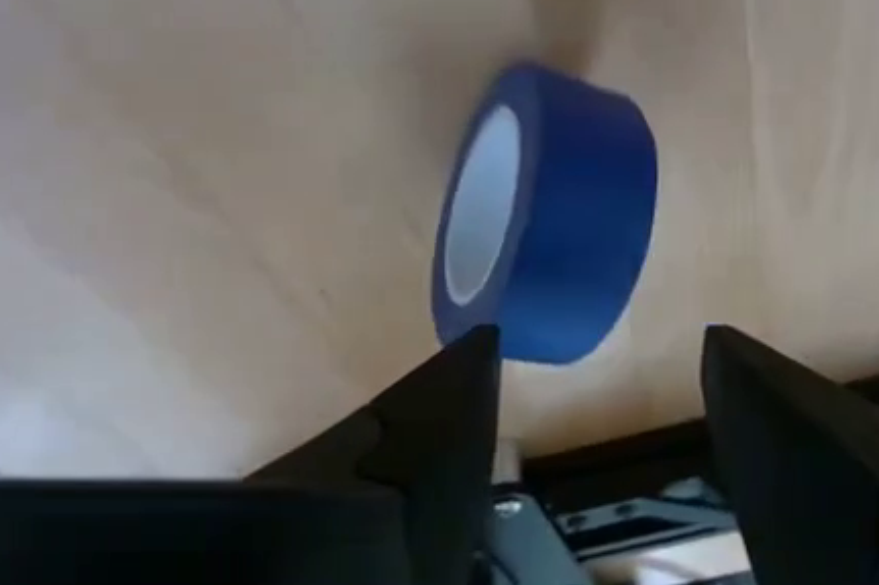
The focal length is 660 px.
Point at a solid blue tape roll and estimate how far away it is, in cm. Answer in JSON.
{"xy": [547, 213], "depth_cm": 11.2}
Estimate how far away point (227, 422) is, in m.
0.234
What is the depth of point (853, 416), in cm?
7.3
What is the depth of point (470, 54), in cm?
15.0
